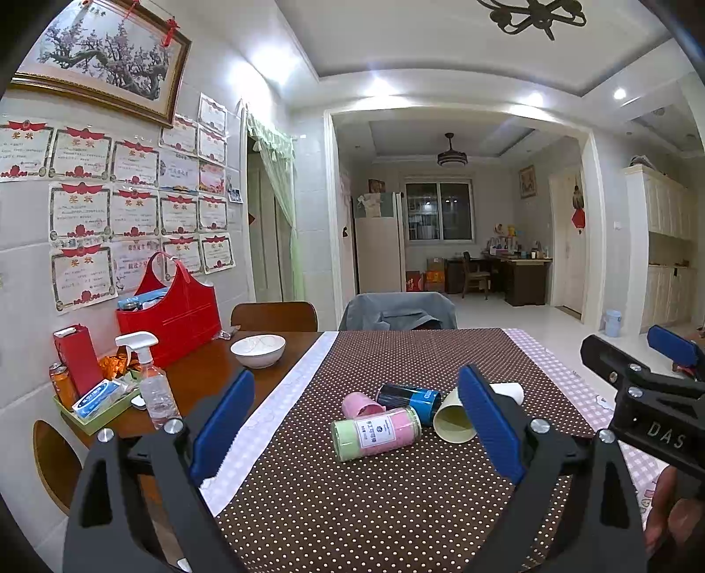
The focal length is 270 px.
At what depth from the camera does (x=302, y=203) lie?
8.157 feet

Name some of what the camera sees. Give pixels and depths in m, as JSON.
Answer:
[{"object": "labelled cup", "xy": [375, 433], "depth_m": 0.367}, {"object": "red bag", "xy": [172, 313], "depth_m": 0.763}, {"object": "spray bottle", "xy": [150, 379], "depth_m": 0.395}]

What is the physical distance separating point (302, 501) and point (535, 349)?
2.450 feet

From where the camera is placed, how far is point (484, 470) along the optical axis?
12.29 inches

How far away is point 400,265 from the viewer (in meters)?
4.008

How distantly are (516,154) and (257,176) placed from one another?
4109 mm

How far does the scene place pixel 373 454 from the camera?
1.261 ft

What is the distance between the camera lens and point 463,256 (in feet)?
14.803

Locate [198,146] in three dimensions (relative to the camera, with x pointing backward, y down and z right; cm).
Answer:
(-107.8, -77.2, -80.3)

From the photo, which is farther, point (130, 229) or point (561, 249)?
point (561, 249)

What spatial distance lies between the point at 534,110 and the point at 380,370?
3099 mm

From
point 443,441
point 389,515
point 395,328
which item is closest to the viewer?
point 389,515

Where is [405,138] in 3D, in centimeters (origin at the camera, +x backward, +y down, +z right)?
(-364.2, -243.9, 78.3)

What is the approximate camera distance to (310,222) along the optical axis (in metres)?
2.515

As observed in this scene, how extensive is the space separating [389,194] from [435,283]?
189.2 cm

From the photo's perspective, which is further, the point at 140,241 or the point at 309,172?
the point at 309,172

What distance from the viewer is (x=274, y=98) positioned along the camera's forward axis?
1.886 metres

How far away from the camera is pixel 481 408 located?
0.089 m
